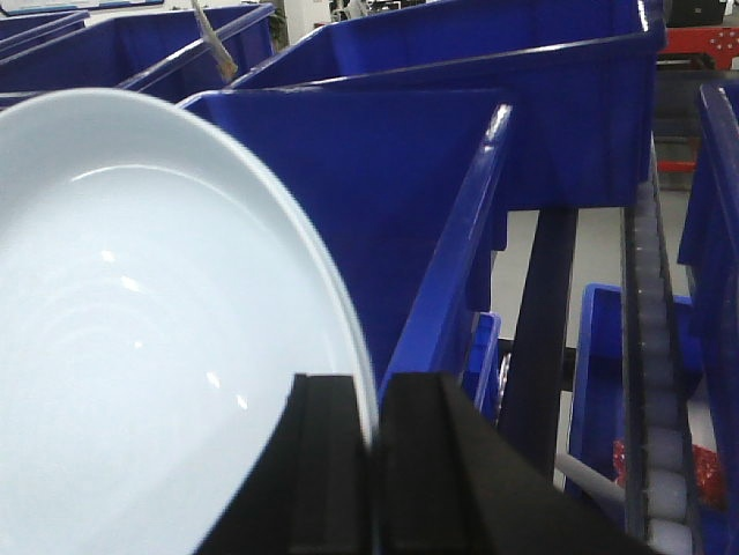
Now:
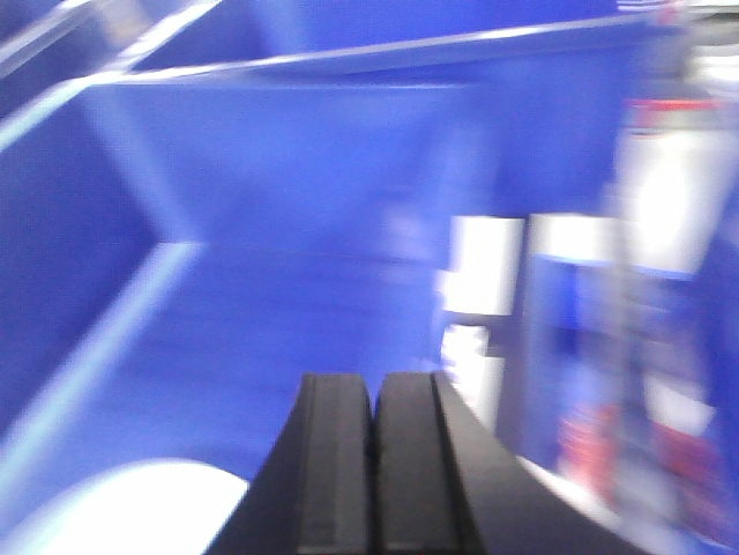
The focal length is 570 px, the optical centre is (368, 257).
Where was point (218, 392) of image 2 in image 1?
hidden
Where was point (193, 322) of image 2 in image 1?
hidden
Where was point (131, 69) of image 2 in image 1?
[236, 87]
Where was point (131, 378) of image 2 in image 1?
hidden
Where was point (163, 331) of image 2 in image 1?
hidden
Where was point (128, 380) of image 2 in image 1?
hidden
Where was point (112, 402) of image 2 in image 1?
hidden
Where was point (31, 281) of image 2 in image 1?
hidden
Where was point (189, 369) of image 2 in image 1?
hidden
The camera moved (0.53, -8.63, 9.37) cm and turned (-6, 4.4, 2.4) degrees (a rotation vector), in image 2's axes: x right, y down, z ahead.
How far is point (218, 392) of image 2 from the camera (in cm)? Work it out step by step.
Same point in image 1: hidden, so can't triangulate
Depth by eye ~ 43.8 cm
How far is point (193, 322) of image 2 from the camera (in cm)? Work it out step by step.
Same point in image 1: hidden, so can't triangulate
Depth by eye ~ 49.7 cm
